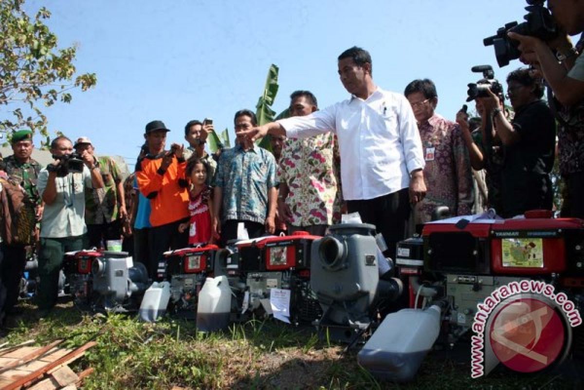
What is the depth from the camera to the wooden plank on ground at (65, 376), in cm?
378.7
